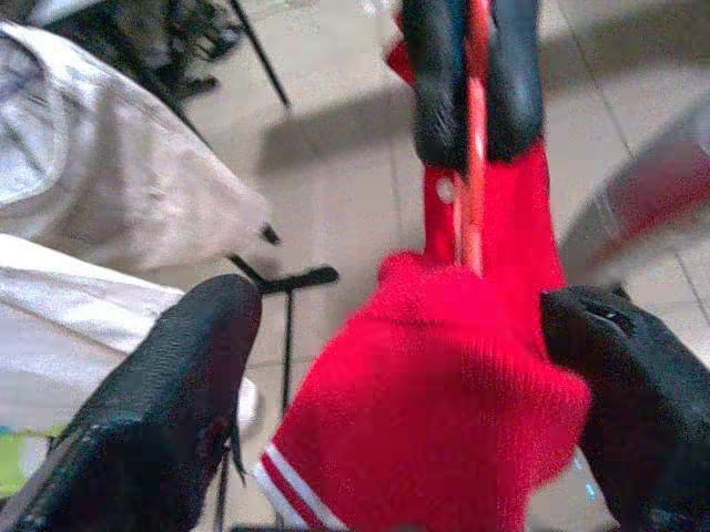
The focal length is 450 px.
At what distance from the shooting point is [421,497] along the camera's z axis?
79 mm

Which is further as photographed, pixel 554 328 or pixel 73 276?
pixel 73 276

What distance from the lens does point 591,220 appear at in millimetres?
476

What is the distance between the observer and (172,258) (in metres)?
0.752

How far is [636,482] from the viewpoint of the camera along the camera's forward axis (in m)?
0.067

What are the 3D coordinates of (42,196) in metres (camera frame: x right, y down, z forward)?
(-0.340, -0.076, 0.482)

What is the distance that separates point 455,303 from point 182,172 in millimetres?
714

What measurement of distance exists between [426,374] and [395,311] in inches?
0.57

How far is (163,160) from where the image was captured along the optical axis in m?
0.684

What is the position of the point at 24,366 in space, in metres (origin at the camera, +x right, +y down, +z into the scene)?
(-0.368, 0.109, 0.494)

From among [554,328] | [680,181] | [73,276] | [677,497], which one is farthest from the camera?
[73,276]

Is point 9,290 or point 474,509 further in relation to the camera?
point 9,290

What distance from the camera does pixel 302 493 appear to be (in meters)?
0.101

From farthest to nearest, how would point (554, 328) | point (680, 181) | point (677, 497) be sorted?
point (680, 181)
point (554, 328)
point (677, 497)

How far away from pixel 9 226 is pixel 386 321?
0.535 metres

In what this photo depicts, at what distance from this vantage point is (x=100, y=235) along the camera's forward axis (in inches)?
24.92

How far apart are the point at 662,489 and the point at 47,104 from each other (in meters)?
0.679

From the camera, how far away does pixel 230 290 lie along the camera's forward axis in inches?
3.59

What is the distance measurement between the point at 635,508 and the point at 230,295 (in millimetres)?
76

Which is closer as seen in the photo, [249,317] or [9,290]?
[249,317]

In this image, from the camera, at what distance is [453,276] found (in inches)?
3.60

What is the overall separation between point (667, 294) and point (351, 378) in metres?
0.963

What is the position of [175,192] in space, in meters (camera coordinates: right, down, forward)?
(-0.290, -0.119, 0.714)
